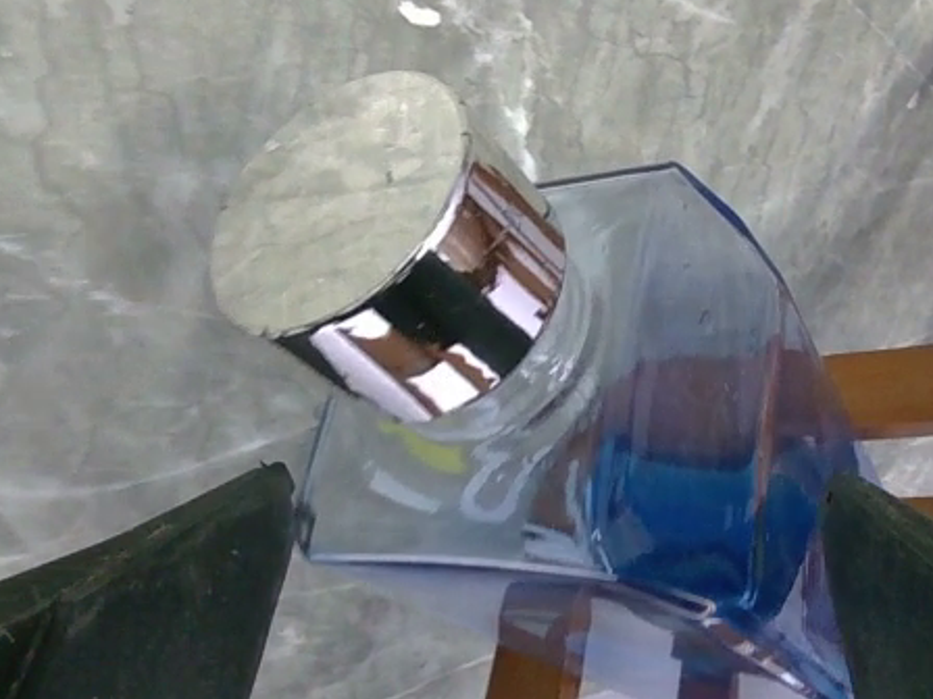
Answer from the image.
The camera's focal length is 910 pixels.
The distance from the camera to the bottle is 4.3 inches.
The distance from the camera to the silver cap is 3.4 inches.
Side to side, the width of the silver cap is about 1.4 inches.
